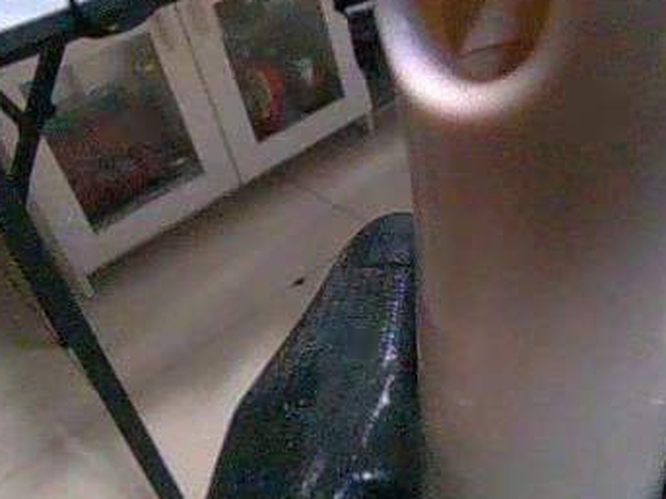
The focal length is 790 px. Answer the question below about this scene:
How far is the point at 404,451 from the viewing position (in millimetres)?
64

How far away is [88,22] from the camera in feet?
1.954

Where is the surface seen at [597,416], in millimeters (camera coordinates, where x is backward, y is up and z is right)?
(-54, -12, 18)

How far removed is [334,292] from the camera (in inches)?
3.10

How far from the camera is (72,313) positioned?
0.771m

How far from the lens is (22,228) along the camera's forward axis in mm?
705

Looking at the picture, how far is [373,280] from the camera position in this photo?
0.074 metres

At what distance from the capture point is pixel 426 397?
0.211 feet

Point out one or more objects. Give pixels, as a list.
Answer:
- broom handle (597,96)

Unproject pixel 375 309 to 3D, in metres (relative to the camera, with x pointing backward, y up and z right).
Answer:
(-0.068, -0.005, 0.004)

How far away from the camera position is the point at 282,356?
0.074 m

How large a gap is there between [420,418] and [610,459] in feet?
0.053
